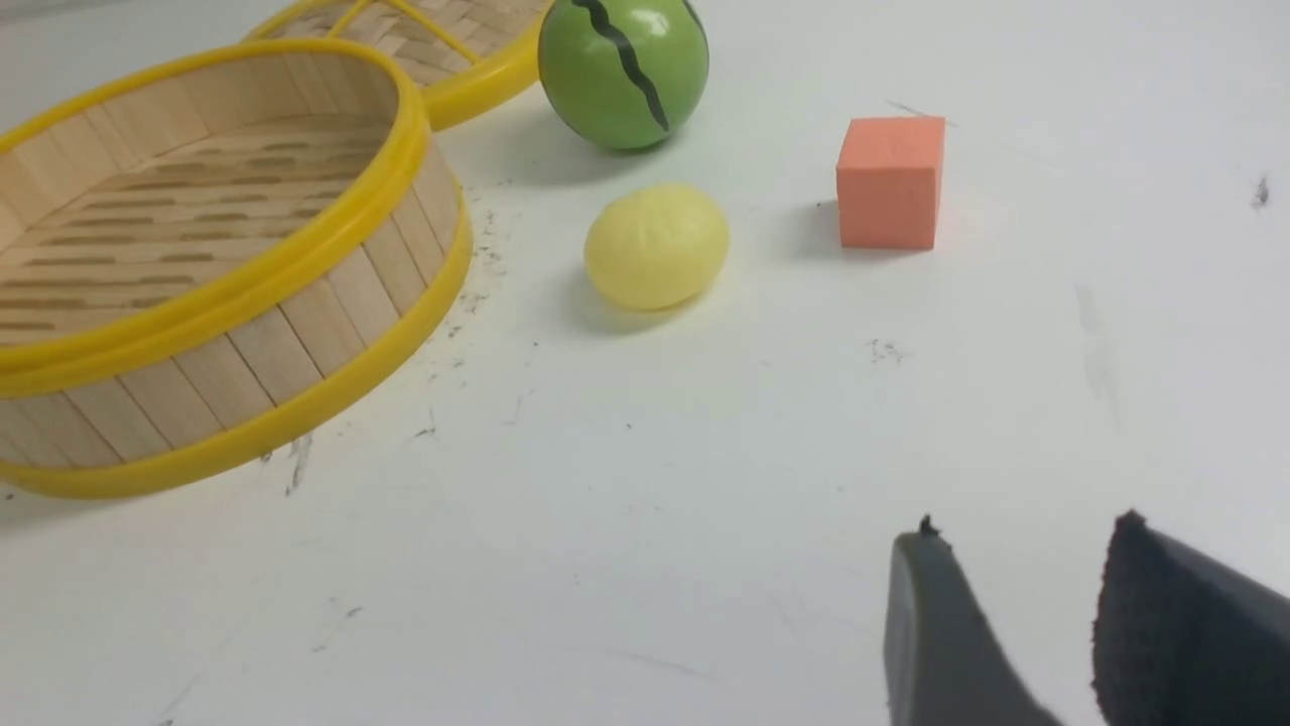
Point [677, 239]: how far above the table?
Approx. 1.2 inches.
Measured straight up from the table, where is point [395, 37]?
Approx. 1.5 inches.
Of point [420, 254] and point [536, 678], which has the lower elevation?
Point [536, 678].
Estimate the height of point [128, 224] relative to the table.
Approx. 1.4 inches.
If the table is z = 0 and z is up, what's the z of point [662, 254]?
Approx. 1.1 inches.
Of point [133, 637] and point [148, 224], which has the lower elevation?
Point [133, 637].
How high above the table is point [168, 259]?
Approx. 1.3 inches.
